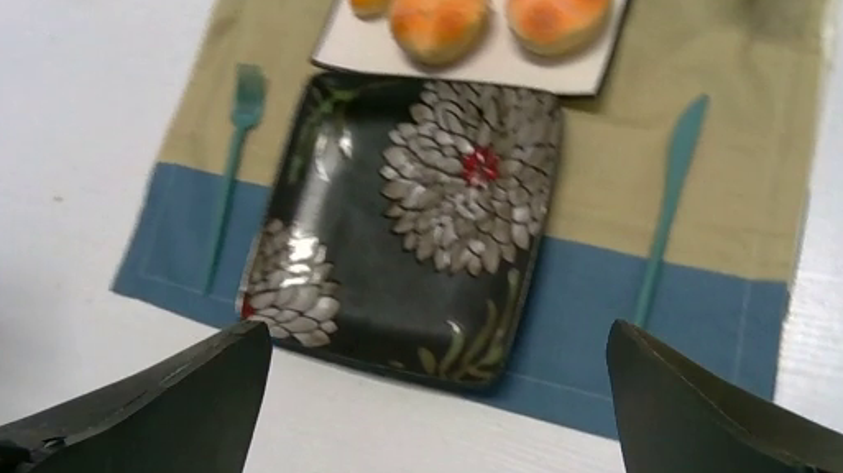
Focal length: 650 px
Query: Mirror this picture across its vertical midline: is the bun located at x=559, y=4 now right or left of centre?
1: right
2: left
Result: 2
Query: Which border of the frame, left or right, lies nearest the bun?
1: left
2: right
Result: 2
